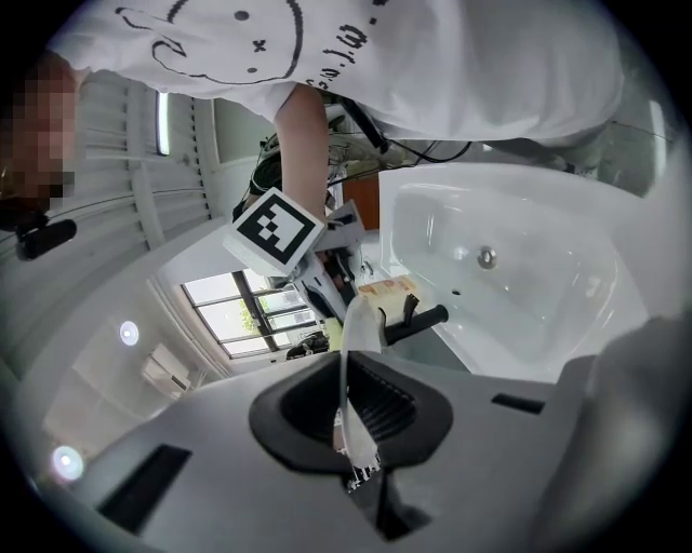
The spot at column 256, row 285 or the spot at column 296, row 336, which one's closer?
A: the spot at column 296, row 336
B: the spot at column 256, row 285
B
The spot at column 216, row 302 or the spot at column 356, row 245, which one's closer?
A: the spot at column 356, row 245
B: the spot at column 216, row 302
A
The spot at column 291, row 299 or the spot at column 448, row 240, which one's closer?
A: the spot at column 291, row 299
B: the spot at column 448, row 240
B
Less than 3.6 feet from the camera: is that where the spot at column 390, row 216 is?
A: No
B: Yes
B
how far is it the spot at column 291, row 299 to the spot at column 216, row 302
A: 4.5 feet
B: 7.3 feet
B
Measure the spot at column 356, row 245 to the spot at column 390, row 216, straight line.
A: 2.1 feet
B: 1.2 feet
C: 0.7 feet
B
